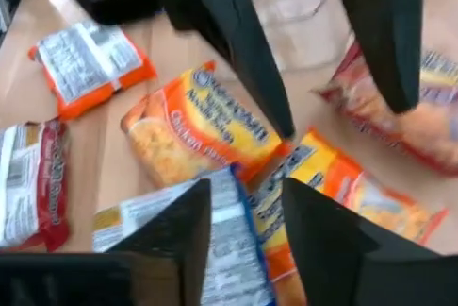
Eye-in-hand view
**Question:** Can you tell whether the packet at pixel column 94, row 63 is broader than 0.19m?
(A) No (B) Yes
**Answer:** A

